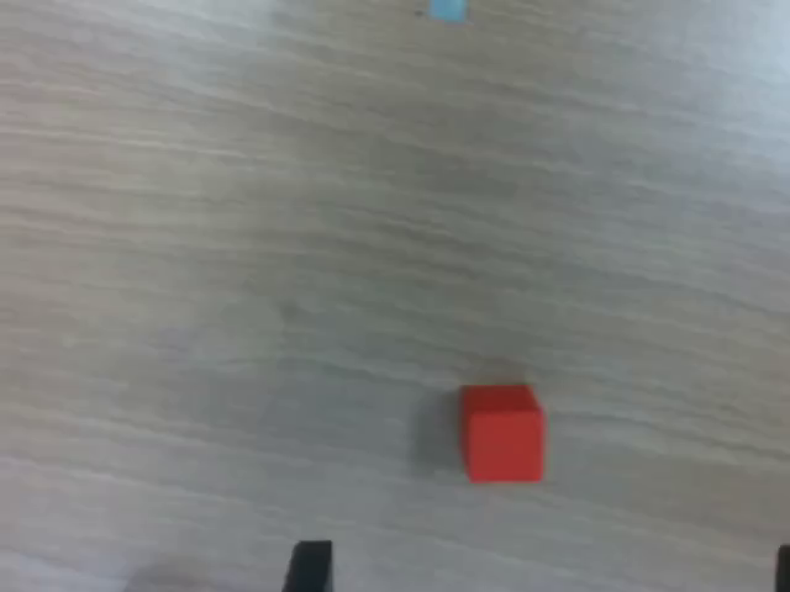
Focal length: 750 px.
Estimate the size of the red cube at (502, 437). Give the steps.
Real span ~ 3.5 cm
Endpoints: (502, 385), (502, 481)
Apparent span = 481 - 385 = 96 px
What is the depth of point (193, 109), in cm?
24.9
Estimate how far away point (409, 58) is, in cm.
24.7
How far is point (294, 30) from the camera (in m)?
0.244
